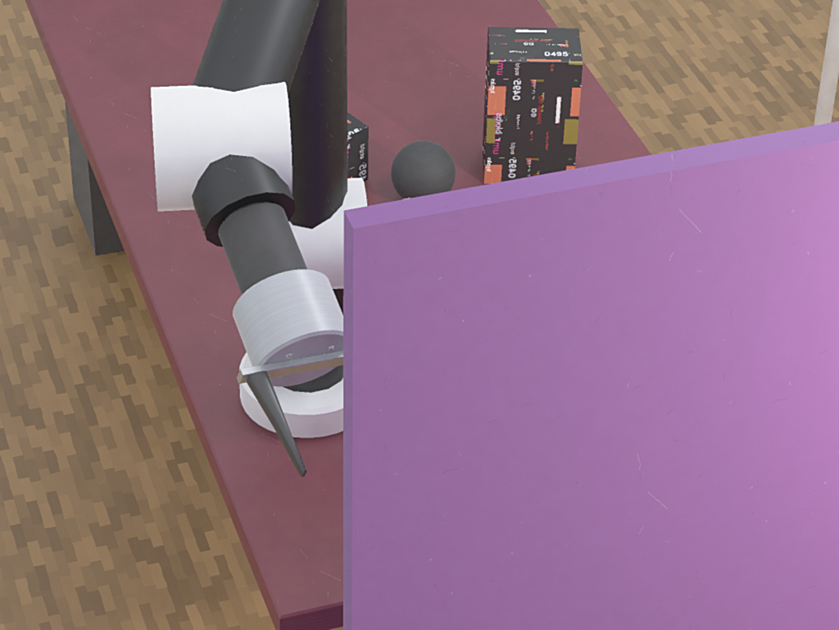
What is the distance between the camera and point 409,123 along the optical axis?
2493mm

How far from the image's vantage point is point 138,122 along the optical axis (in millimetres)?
2483

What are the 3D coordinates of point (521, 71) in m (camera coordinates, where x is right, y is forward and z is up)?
(0.103, 2.321, 0.245)

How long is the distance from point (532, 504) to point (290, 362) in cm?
22.0

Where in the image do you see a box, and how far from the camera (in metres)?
(531, 102), 2.343 metres

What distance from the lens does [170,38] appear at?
2619mm

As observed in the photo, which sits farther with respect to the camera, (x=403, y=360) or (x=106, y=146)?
(x=106, y=146)

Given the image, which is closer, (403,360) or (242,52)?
(403,360)

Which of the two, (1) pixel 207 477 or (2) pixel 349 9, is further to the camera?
(1) pixel 207 477

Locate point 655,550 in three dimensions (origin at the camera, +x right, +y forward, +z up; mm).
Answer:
(170, 1659, -170)

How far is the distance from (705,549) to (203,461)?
1.692 m

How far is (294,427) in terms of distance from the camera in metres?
2.074

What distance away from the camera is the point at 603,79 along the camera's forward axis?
410.8cm

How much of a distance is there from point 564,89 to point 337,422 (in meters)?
0.469

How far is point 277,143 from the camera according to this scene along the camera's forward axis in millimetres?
1740

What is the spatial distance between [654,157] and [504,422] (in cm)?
20.8

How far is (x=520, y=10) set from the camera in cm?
268.5

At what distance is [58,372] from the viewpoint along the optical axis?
3.436m
